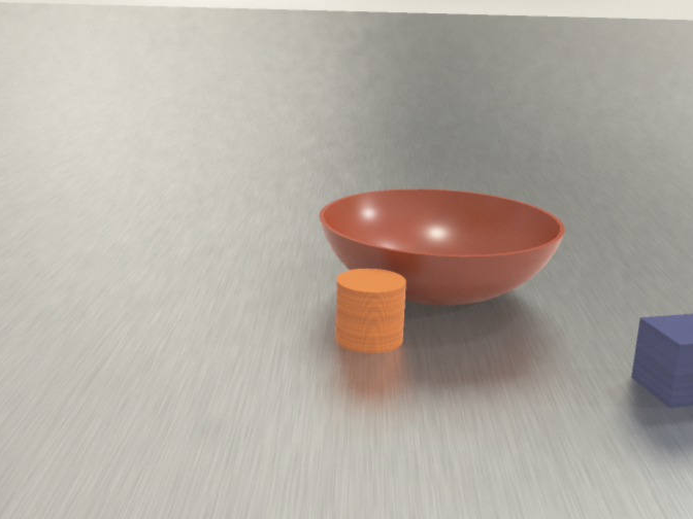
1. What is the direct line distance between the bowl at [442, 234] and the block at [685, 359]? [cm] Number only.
25.7
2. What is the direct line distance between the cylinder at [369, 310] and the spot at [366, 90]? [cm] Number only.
117.0
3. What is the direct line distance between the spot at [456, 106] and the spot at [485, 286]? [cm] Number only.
94.8
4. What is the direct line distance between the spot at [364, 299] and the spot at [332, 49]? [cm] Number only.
199.5
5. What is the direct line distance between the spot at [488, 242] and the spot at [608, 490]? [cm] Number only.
30.0
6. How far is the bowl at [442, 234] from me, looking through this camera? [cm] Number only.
67.5
